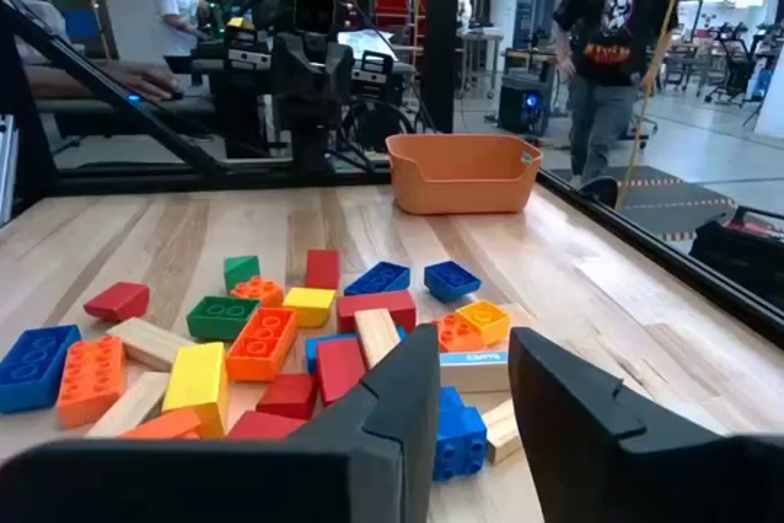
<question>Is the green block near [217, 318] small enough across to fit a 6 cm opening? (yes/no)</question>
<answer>yes</answer>
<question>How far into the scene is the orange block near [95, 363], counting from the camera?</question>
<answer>about 30.7 cm</answer>
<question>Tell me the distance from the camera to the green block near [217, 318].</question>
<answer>about 35.6 cm</answer>
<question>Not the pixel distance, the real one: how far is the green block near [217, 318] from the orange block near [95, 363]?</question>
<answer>about 8.0 cm</answer>
